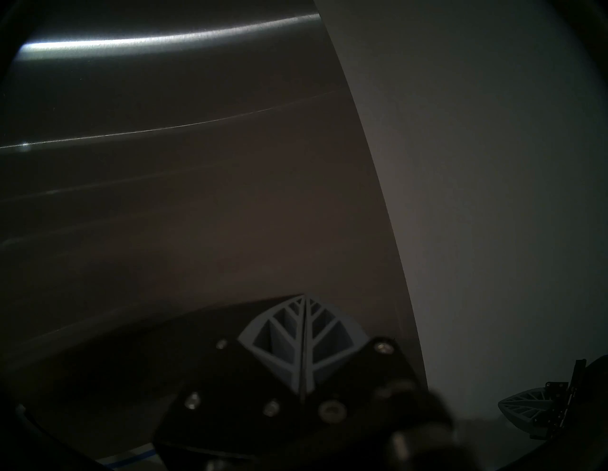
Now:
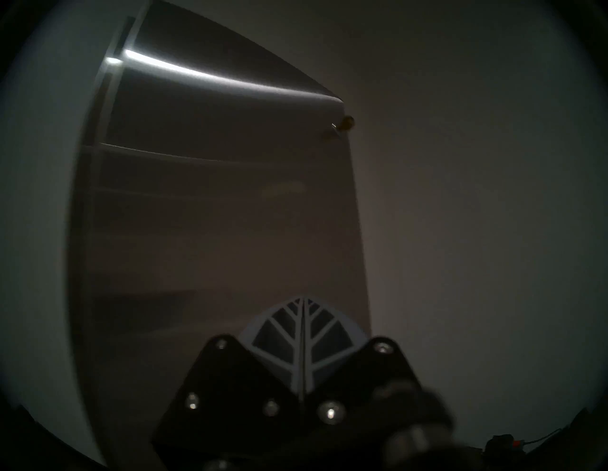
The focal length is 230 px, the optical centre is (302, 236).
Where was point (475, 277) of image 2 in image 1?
[517, 149]
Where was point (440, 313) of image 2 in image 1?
[480, 208]
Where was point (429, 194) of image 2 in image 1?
[435, 50]
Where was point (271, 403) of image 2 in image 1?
on the gripper
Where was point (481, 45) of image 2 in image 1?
out of view
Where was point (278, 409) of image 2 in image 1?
on the gripper
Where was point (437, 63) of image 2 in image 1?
out of view
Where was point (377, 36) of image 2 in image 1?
out of view
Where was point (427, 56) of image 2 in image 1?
out of view
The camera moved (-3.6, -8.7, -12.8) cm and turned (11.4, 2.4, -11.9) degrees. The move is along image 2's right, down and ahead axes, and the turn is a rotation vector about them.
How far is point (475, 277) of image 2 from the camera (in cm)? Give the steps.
In image 1: (517, 149)
Lens distortion: too large to triangulate
Estimated depth ≈ 43.3 cm
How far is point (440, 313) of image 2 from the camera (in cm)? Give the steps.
In image 1: (480, 208)
Lens distortion: too large to triangulate
Estimated depth ≈ 47.9 cm
